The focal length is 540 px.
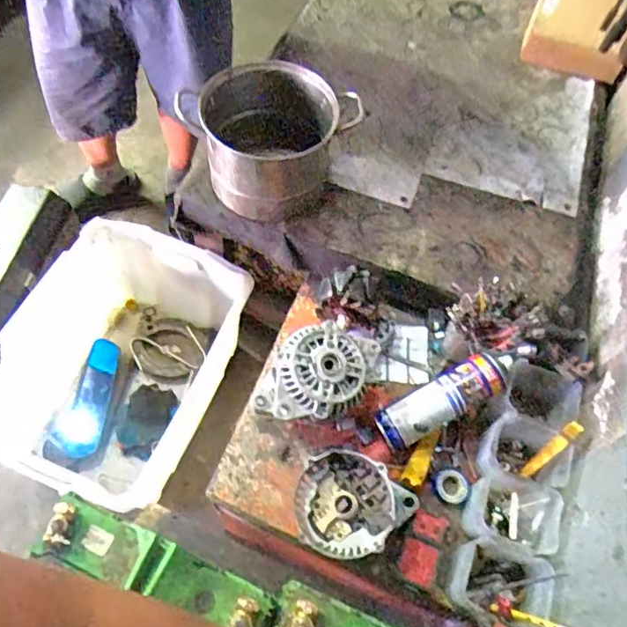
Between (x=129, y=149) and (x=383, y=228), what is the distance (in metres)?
1.082

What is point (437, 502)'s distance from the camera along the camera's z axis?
0.843 m

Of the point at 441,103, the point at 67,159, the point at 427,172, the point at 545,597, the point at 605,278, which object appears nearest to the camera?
the point at 545,597

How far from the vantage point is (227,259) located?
4.065 feet

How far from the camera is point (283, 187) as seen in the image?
37.23 inches

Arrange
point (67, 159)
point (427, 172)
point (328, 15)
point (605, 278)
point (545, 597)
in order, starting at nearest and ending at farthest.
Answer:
point (545, 597) → point (605, 278) → point (427, 172) → point (328, 15) → point (67, 159)

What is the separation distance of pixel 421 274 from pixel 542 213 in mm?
283

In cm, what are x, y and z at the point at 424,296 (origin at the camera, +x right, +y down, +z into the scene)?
(19.9, -3.1, 98.0)

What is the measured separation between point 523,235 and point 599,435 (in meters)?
0.390

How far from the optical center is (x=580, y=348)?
0.896m

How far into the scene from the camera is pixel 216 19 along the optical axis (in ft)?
3.623

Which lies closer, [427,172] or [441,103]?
[427,172]

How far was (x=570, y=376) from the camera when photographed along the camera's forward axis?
846 millimetres

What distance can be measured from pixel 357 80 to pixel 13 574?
4.102ft

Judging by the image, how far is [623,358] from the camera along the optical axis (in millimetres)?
798

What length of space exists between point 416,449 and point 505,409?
14.7 cm

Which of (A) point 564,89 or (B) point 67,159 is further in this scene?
(B) point 67,159

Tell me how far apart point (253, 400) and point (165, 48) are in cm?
87.7

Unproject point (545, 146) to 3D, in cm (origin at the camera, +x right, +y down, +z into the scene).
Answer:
(48.4, -34.9, 114.5)

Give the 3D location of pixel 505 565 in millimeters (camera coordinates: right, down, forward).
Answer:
(260, 343, 763)

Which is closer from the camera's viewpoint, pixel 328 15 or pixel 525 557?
pixel 525 557

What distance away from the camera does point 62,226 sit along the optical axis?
4.634ft

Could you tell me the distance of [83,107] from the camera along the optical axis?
1309mm
